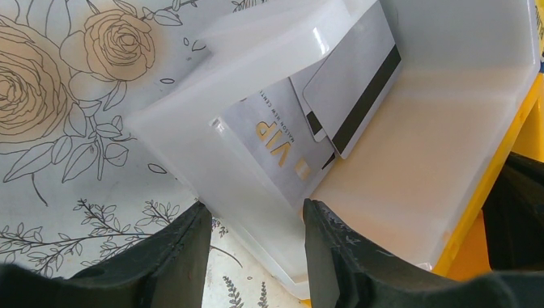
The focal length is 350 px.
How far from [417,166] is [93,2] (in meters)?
0.165

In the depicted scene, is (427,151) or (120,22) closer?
(120,22)

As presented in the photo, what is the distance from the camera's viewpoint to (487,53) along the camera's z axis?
20.1cm

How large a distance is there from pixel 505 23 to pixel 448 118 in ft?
0.180

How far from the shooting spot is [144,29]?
13.7cm

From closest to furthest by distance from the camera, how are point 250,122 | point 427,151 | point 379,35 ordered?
point 250,122, point 427,151, point 379,35

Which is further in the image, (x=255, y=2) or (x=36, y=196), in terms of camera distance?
(x=255, y=2)

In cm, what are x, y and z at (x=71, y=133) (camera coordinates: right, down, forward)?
(-7.3, -0.7, 12.5)

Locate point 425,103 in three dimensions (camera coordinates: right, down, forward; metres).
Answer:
(0.093, -0.030, 0.213)

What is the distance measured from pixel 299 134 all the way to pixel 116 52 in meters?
0.094

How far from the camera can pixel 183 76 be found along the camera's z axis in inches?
5.88

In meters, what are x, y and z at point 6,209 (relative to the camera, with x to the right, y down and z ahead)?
(-0.091, 0.019, 0.115)

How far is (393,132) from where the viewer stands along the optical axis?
0.687ft

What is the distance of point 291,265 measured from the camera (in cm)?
15.6

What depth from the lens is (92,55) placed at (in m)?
0.126

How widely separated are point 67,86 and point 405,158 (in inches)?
6.46

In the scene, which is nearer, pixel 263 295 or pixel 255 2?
pixel 255 2

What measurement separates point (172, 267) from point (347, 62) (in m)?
0.158

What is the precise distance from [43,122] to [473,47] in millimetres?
218

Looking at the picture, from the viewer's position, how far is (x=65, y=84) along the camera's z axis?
0.122 m

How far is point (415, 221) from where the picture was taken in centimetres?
16.4

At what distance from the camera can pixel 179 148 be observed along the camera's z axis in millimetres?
115

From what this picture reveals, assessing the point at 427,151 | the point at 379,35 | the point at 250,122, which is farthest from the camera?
the point at 379,35
